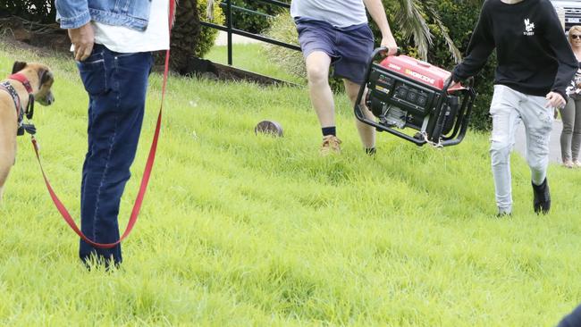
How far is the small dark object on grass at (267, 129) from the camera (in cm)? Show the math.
Opposite edges: (255, 127), (283, 131)
Real size ≈ 25.0 cm
Size in the image = √((283 − 255)² + (131 − 127)²) = 28 px
Focal length ≈ 1530 px
Depth = focal length × real size ÷ size in the image = 1530 × 25.0 ÷ 28 = 1366.1 cm
